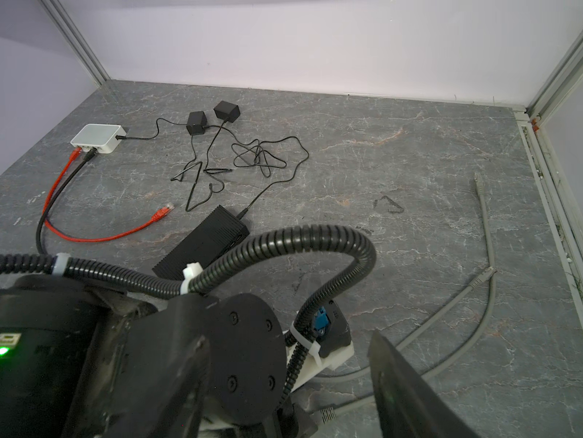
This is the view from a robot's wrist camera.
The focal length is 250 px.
Q: If you measured from the camera, would the spot at column 291, row 301 or the spot at column 35, row 34 be closer?
A: The spot at column 291, row 301
Q: I'm wondering how far the spot at column 394, row 153 is from the spot at column 35, row 34. Roughly is fine. Don't use digits.
A: Ninety-four centimetres
Q: Tell me the distance between the spot at column 291, row 301 and the spot at column 85, row 248. Roughly is fine. Don't use digits.
A: Thirty-eight centimetres
Q: The spot at column 119, row 403 to the spot at column 161, row 131, how far? Roughly is fine. Don't use digits.
A: Sixty centimetres
Q: Which is nearer to us in this shot, the spot at column 161, row 131 or the spot at column 394, row 153?
A: The spot at column 394, row 153
Q: Which is farther from the spot the photo was taken from, the spot at column 119, row 403 or the spot at column 85, row 248?
A: The spot at column 85, row 248
